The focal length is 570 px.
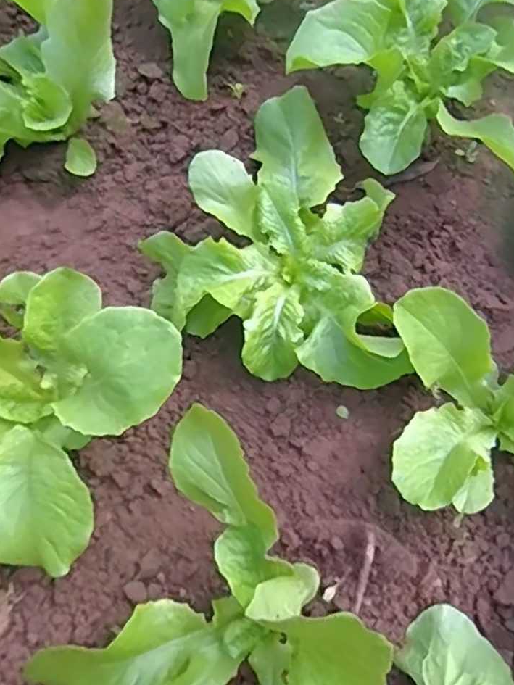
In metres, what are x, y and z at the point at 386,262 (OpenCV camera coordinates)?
(0.146, -0.091, 0.622)

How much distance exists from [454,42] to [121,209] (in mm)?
430

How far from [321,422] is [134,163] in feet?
1.226

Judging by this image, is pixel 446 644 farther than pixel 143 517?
No

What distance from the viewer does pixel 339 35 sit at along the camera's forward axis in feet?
1.821

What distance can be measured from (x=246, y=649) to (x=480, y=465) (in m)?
0.262

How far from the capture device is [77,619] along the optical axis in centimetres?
54.0

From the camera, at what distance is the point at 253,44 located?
0.694 m

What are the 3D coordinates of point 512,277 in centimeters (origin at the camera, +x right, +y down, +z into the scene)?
(29.0, -7.3, 61.9)

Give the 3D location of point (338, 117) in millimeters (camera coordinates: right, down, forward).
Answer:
(99, -274, 665)

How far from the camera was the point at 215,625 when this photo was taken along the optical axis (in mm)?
505

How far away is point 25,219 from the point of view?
66.8 cm

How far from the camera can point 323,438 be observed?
590 millimetres

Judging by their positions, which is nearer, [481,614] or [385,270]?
[481,614]

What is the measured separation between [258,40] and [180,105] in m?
0.132

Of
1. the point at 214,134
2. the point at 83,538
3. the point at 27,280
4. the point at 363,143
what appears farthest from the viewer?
the point at 214,134

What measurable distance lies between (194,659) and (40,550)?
15.7 centimetres

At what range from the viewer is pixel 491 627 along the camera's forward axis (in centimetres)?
54.9

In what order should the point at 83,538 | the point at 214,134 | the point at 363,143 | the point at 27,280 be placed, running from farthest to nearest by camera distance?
the point at 214,134 > the point at 363,143 > the point at 27,280 > the point at 83,538

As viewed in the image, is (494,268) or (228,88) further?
(228,88)

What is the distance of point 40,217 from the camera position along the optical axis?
0.668 meters

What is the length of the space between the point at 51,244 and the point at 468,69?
507 mm

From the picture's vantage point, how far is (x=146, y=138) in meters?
0.677
